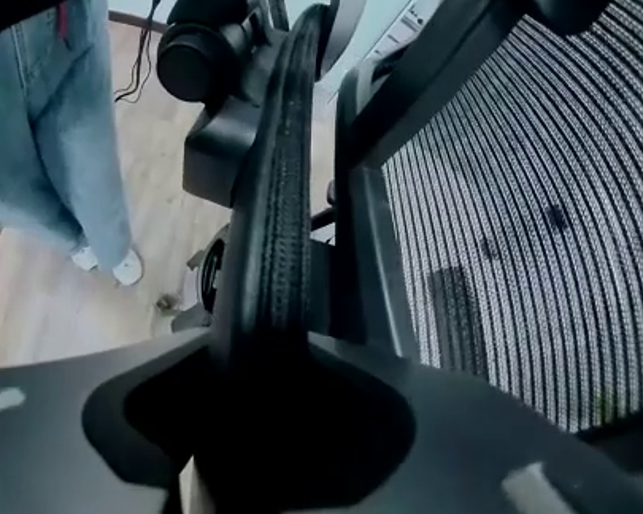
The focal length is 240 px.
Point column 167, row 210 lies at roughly 35.4 inches from the camera.
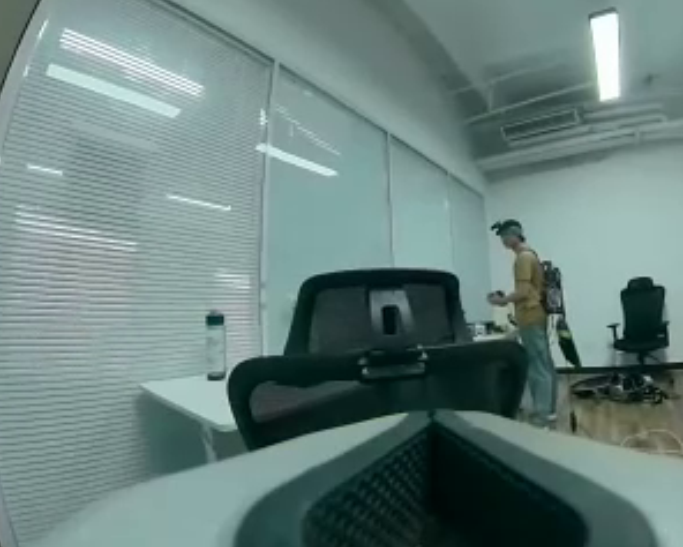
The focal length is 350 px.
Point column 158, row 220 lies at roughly 50.7 inches from the camera.
